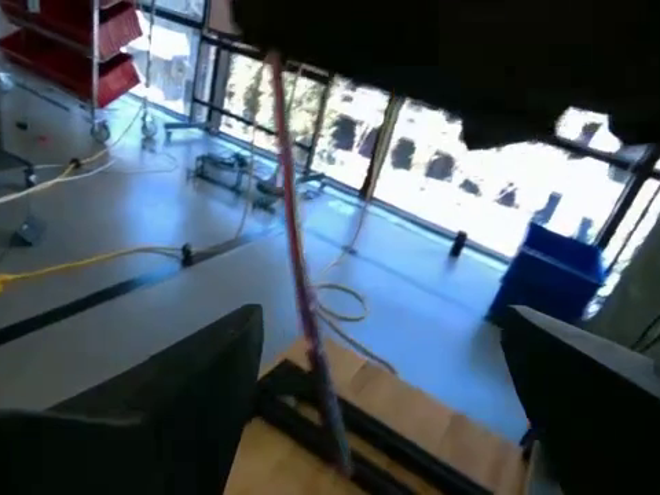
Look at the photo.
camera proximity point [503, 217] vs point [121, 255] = point [121, 255]
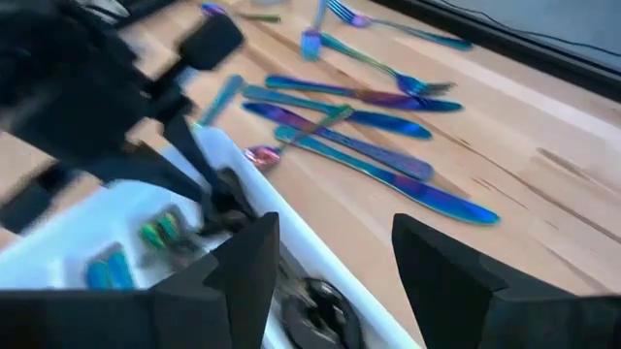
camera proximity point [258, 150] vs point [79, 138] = point [79, 138]
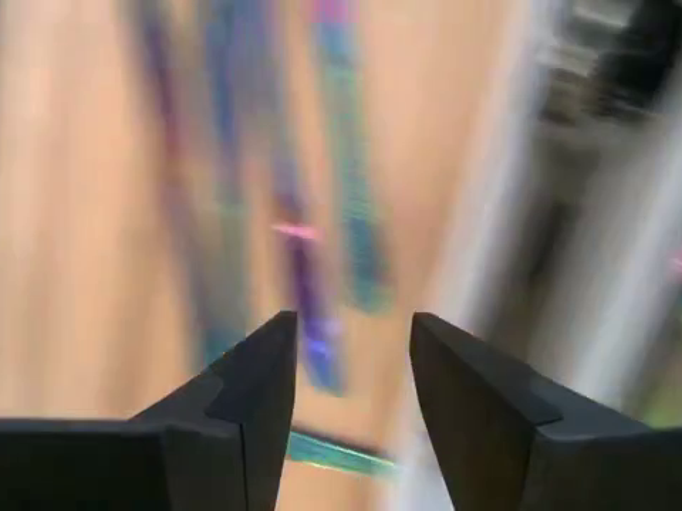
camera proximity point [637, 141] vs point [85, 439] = point [85, 439]
